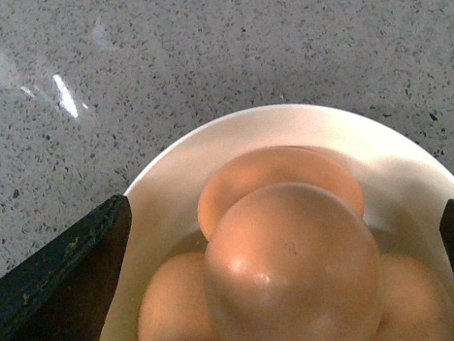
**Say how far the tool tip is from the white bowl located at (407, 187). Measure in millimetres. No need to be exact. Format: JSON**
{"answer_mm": 55}

